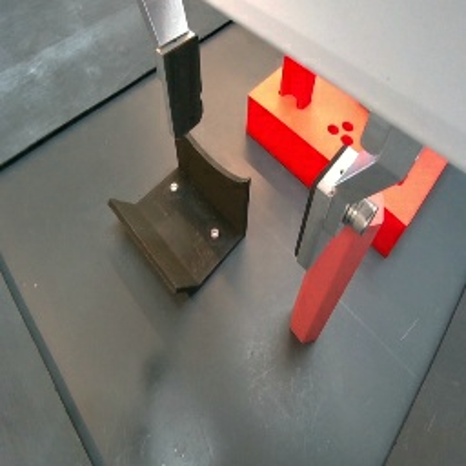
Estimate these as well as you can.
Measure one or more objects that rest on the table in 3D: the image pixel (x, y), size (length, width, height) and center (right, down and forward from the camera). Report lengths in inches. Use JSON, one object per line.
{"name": "black plastic bracket", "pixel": [195, 217], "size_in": [4.6, 4.1, 2.4], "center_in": [-2.4, -0.7, 12.5]}

